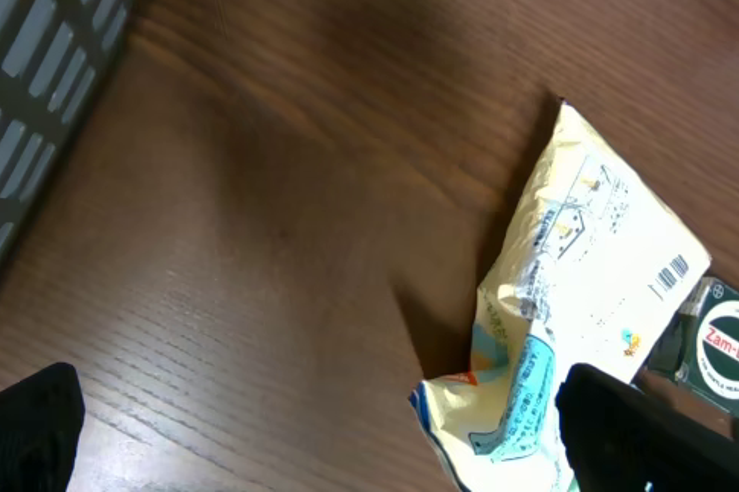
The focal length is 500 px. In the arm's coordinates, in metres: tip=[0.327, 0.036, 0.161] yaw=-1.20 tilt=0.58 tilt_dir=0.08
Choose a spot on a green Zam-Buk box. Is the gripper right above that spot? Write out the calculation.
Green Zam-Buk box: at (716, 354)
Going straight down, the gripper lands at: (253, 313)
Gap right in the picture ≈ 0.259 m
Gap up in the picture ≈ -0.022 m
Picture right, in the arm's axes = (cos(yaw), sin(yaw)) = (cos(-1.20), sin(-1.20)) = (0.362, -0.932)
Picture up, in the arm's axes = (-sin(yaw), cos(yaw)) = (0.932, 0.362)
Move = gap right · picture right + gap up · picture up = 0.259 · (0.362, -0.932) + (-0.022) · (0.932, 0.362) = (0.073, -0.249) m
Goal = tip + move = (0.327, 0.036) + (0.073, -0.249) = (0.400, -0.213) m
Distance to move = √(0.073² + (-0.249)²) = 0.259 m
Lined up (within 0.02 m)? 0.259 ≥ 0.02, so no
